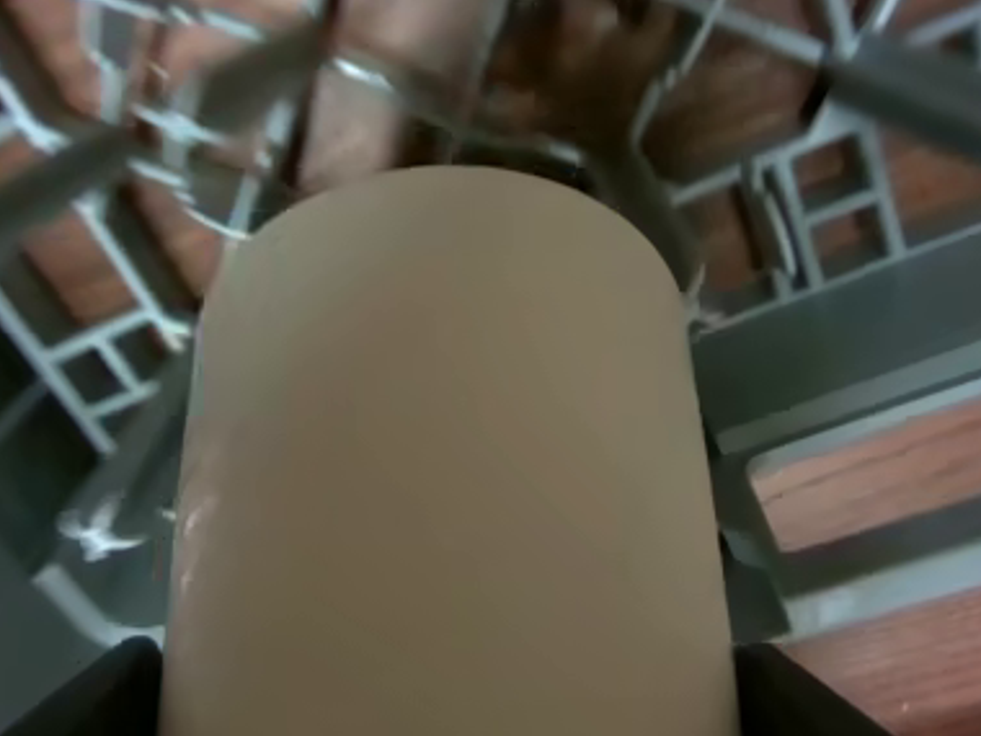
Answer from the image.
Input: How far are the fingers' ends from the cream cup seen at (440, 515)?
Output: approx 2.8 centimeters
